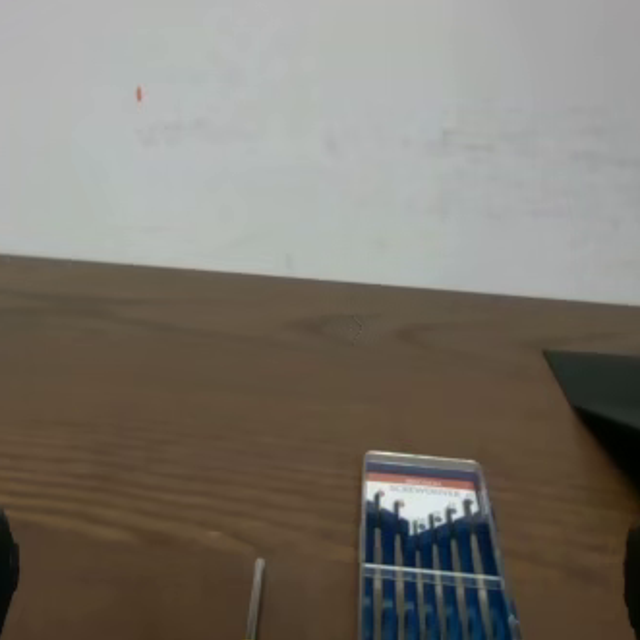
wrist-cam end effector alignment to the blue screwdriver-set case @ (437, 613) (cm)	right by 5.2; down by 16.8
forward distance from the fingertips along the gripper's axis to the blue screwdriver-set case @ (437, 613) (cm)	12.4
